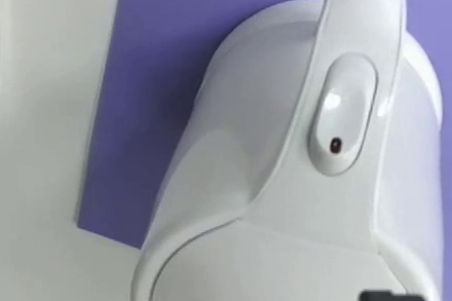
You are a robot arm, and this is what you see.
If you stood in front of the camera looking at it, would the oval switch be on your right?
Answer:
No
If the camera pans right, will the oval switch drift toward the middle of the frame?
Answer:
Yes
